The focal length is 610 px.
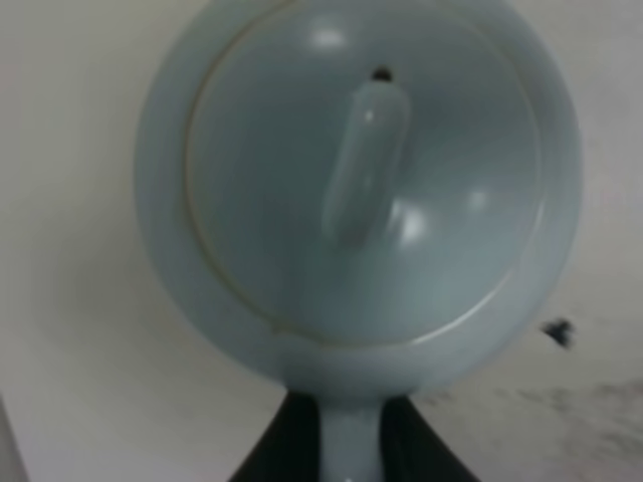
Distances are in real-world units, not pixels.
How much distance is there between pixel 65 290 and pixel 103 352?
0.110 ft

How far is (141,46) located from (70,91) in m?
0.041

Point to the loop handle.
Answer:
(352, 442)

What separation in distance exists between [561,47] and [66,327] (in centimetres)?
23.8

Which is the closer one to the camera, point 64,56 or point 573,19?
point 573,19

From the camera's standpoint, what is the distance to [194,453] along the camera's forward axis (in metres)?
0.270

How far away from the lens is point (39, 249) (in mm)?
282

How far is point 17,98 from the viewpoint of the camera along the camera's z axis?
10.46 inches

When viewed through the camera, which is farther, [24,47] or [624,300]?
[24,47]

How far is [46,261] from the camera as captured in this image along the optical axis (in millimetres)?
282

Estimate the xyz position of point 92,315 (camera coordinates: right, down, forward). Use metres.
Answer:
(-0.103, 0.035, 0.279)

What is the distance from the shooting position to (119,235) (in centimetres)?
26.3

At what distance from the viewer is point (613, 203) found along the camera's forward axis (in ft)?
0.628

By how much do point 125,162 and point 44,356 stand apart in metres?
0.113

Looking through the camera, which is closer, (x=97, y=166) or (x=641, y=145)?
(x=641, y=145)

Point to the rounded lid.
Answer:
(451, 201)

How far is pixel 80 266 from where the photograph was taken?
0.276 m

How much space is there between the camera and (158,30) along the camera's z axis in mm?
233

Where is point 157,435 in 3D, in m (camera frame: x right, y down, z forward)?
(-0.073, 0.088, 0.277)
